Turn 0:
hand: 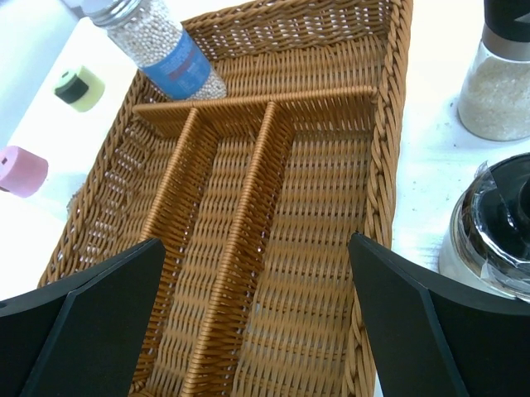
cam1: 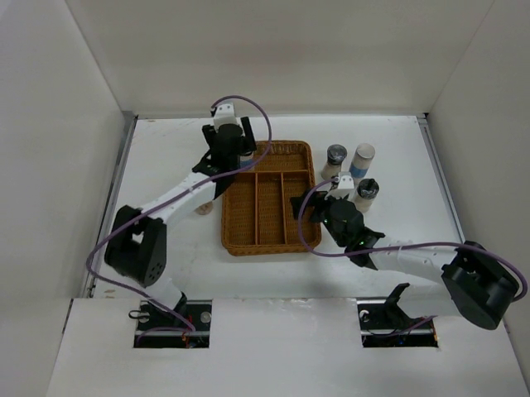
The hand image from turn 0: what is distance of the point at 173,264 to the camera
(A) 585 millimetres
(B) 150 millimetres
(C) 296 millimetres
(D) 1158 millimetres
C
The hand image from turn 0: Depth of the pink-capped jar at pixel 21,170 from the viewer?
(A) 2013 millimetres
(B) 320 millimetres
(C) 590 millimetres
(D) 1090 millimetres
B
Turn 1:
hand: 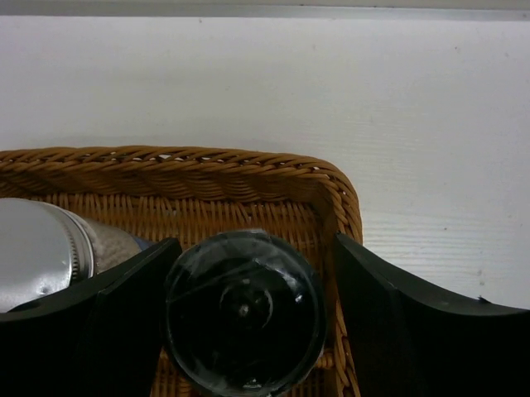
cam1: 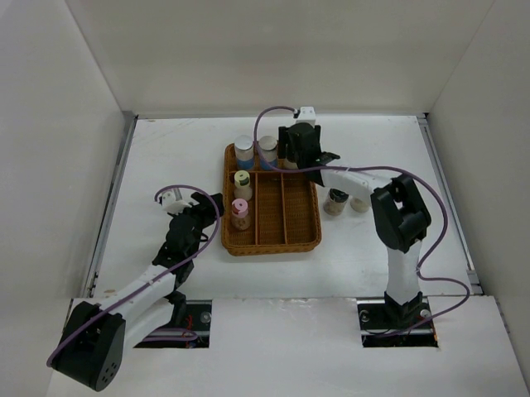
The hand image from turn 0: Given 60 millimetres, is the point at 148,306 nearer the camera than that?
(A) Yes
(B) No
B
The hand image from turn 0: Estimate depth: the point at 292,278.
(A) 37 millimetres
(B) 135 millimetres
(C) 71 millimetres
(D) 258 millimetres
D
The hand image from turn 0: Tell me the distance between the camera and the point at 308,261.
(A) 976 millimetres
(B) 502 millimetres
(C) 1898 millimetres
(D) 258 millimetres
D
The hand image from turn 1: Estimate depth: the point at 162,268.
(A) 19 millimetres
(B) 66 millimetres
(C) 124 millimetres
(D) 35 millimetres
C
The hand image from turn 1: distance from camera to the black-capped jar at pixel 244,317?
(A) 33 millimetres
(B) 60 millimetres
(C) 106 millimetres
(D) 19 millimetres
C
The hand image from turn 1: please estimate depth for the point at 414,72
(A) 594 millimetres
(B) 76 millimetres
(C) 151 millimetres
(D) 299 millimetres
D
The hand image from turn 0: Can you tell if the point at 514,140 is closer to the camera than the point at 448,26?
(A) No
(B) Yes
B
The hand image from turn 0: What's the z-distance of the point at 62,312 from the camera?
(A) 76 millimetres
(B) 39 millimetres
A
